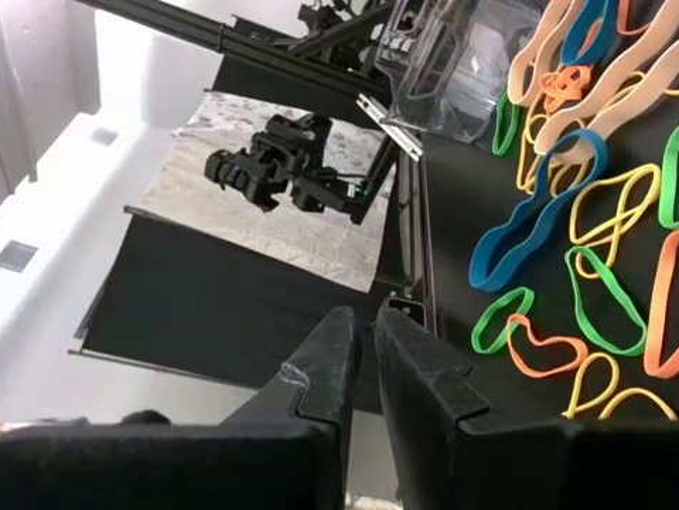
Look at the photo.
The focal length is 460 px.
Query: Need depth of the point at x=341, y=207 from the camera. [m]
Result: Maybe 0.986 m.
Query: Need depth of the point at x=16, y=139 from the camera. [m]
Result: Maybe 3.456 m.
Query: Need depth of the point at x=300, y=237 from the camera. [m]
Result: Maybe 3.028 m.
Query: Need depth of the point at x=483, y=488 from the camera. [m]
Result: Maybe 0.055 m.
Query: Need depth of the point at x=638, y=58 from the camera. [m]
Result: Maybe 0.292 m.
